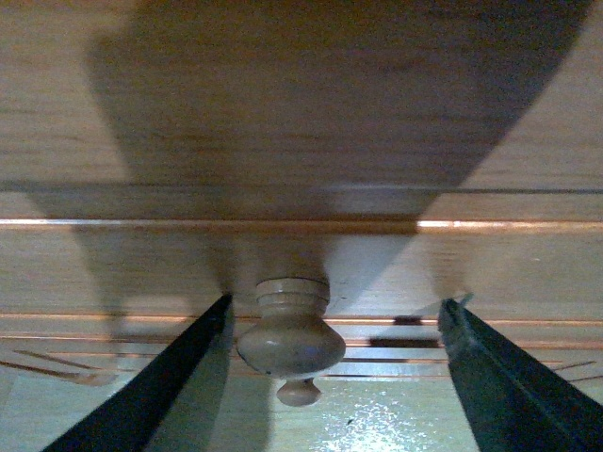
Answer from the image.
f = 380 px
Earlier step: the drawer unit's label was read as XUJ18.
[request] quick q: the point at (593, 228) under 1 in from the cam? (Y/N)
[reply] N.
[request] Give me the range from the camera to the point at (453, 178). (in inches)
[reply] 2
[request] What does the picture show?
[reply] A close view down the front of wooden drawers with round knobs, with two dark gripper fingers at the bottom of the frame.
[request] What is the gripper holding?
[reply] It doesn't appear to be holding anything; its fingers are open near a knob.
[request] What's the depth of the round wooden knob seen at (291, 339) in this frame? (in inches)
[reply] 3
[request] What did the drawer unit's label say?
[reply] The label said XUJ18.
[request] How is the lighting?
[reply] Dim, with shadows on the wood.
